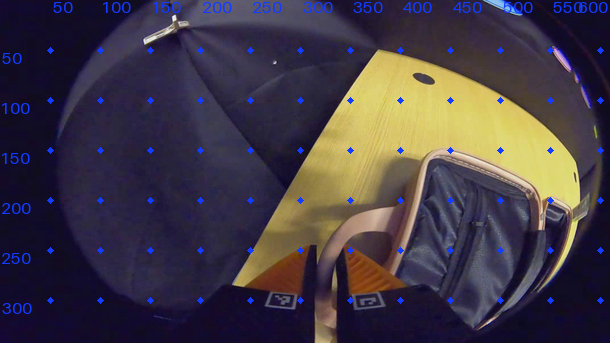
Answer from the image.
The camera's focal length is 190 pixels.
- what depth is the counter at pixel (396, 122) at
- About 0.270 meters.
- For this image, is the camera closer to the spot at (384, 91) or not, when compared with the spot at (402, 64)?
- Yes.
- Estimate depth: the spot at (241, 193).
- About 0.496 meters.
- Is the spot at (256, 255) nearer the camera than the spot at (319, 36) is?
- Yes.
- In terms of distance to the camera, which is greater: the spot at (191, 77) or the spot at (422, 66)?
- The spot at (422, 66).
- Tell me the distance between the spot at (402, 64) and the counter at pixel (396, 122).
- About 0.277 meters.
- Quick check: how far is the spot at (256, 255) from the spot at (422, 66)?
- About 0.610 meters.
